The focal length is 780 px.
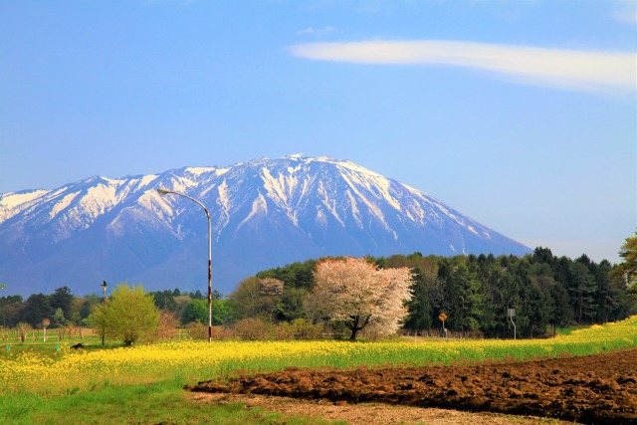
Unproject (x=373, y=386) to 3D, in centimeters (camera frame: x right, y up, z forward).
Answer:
(180, -569, 2561)

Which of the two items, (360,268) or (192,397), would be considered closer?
(192,397)

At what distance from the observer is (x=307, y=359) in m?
37.3

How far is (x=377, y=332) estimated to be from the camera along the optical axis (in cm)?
7700

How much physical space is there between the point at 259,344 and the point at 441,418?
1145 inches

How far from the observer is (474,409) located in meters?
21.8

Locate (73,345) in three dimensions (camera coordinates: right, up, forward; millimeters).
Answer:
(-19318, -10501, 61719)

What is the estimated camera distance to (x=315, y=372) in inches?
1271

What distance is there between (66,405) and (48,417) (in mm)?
2252

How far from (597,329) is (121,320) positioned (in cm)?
4386

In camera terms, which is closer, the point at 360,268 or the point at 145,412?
the point at 145,412

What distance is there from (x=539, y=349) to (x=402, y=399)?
26.2 metres

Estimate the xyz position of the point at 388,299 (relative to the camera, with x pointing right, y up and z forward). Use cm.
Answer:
(681, -840, 7606)

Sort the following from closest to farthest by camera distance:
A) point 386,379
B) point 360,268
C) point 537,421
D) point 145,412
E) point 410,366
point 537,421 → point 145,412 → point 386,379 → point 410,366 → point 360,268

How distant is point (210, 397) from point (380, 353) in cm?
1670

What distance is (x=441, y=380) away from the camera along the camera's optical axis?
26812 millimetres

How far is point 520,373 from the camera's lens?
99.5 ft

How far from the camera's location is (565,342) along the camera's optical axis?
2184 inches

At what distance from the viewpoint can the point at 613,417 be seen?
19156mm

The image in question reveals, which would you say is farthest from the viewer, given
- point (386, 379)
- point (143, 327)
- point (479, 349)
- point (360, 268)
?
point (360, 268)

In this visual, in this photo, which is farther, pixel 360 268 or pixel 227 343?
pixel 360 268

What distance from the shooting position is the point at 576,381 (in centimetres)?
2589

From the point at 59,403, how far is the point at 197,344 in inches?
908
